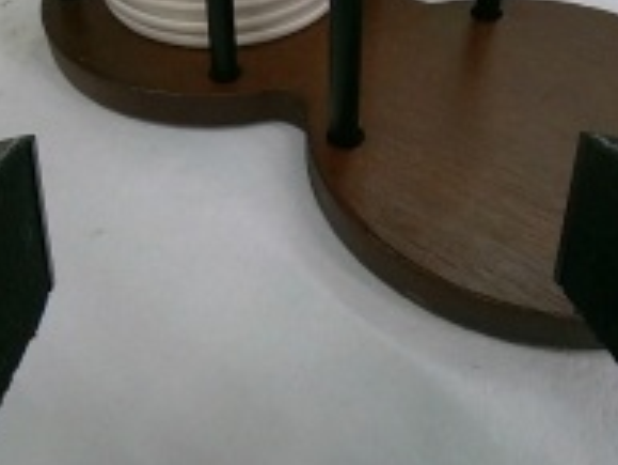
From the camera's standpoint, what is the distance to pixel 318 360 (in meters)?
0.135

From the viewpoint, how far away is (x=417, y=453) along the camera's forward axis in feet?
0.405

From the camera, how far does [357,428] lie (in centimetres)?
12.6

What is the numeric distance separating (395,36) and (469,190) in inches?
2.23

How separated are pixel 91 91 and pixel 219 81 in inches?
1.43

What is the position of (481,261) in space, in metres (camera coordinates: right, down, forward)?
(0.033, 0.005, 0.137)

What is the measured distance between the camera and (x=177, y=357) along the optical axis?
0.134 metres

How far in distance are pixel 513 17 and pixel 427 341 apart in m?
0.100

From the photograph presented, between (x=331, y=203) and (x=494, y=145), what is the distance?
39 mm

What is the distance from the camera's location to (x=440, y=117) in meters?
0.164

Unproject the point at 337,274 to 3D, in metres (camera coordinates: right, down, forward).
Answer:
(0.006, 0.009, 0.148)

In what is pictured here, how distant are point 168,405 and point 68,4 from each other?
0.127 metres

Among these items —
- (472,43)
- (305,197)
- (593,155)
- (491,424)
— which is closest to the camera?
(593,155)

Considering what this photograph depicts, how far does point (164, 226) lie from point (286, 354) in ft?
0.141

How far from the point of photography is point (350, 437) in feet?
0.410

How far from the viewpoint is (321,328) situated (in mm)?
140

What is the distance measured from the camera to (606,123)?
16.4 cm

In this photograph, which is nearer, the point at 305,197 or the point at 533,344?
the point at 533,344

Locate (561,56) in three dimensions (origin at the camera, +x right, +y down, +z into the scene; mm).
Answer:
(63, -44, 180)

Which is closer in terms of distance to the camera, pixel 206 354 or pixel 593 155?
pixel 593 155

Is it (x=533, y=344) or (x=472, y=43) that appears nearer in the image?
(x=533, y=344)

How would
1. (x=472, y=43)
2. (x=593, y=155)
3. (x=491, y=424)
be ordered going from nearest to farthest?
(x=593, y=155)
(x=491, y=424)
(x=472, y=43)

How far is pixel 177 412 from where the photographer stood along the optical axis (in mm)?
127
